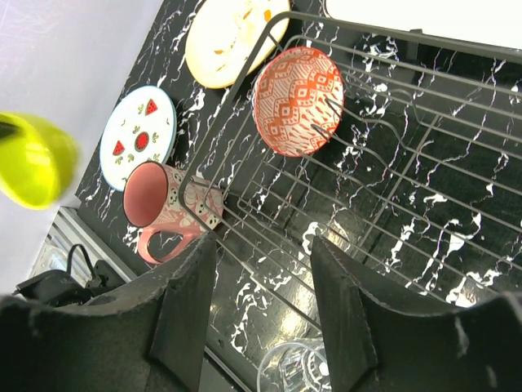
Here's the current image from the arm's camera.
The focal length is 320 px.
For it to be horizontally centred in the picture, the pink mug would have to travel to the right.
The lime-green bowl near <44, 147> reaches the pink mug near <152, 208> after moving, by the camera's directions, 0.091 m to the right, 0.067 m down and 0.072 m forward.
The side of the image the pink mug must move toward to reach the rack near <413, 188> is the right.
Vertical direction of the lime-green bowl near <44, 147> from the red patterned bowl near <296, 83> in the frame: down
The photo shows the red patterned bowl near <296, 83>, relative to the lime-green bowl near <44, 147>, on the right.
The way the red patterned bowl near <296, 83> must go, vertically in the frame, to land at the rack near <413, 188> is down.
